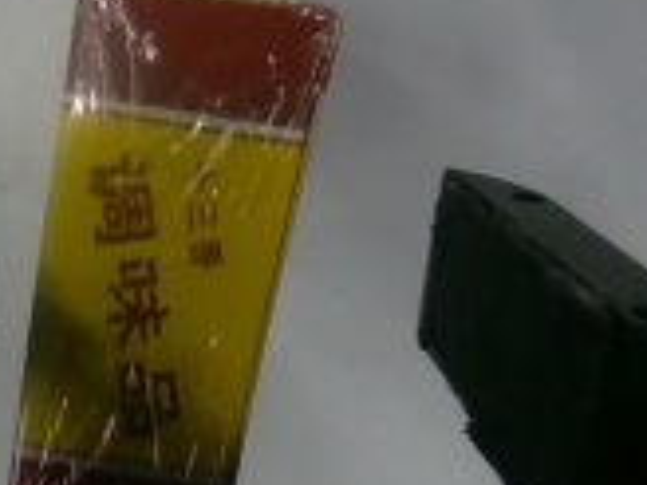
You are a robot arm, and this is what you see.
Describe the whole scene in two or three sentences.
A yellow and red package with Chinese writing, wrapped in shiny clear film, lies at a slant on the left. A black gripper part reaches in from the right. The background is a plain, dim grey-white.
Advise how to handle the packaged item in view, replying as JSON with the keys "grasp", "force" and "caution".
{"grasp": "close on two opposite sides of the pack", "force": "gentle to moderate, so the pack is not crushed", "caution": "the clear film may be slippery and can tear"}
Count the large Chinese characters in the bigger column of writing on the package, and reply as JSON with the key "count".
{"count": 3}
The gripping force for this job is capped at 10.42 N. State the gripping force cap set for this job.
10.42 N
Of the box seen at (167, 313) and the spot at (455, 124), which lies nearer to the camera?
The box seen at (167, 313)
